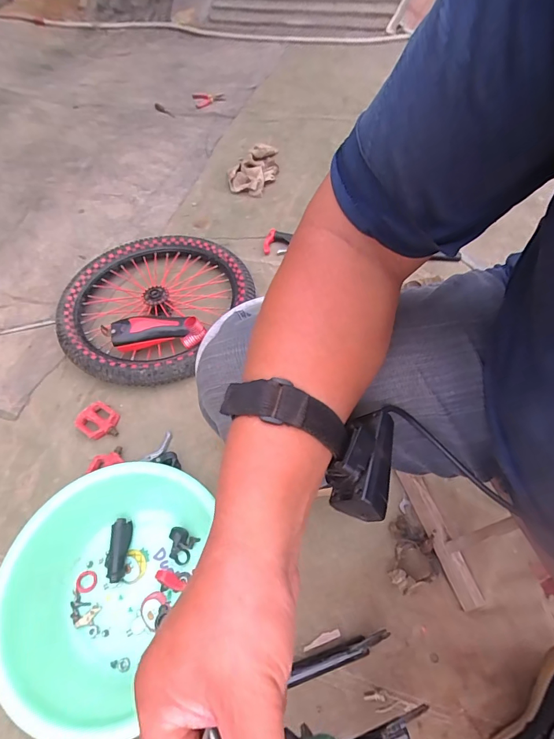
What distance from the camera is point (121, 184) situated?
137.3 centimetres

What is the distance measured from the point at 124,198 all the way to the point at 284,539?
1397 millimetres

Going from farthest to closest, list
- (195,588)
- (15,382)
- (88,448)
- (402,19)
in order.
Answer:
1. (402,19)
2. (15,382)
3. (88,448)
4. (195,588)

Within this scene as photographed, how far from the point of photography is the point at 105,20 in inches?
79.08

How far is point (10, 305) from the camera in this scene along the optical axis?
3.612ft

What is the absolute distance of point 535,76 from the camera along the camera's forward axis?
6.45 inches

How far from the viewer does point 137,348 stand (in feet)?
2.986

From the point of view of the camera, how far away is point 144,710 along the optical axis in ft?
0.588

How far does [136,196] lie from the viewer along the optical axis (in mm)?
1322

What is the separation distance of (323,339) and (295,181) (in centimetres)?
120.4

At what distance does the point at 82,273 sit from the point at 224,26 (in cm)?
139.3

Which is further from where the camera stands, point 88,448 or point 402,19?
point 402,19

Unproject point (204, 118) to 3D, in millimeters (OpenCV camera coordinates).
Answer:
(-275, -953, 1498)

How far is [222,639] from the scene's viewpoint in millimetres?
178

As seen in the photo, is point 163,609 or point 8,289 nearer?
point 163,609

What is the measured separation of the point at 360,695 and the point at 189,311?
2.723 feet

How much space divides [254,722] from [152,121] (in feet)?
6.014

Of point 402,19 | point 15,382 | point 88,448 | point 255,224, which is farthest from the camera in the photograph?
point 402,19

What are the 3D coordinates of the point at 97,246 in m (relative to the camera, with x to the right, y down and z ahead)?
(-0.556, -0.380, 1.223)

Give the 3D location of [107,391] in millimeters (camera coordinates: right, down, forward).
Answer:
(-391, 51, 911)

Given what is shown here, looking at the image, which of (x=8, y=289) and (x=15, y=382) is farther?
(x=8, y=289)

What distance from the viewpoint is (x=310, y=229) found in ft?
0.850

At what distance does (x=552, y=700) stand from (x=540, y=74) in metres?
0.700
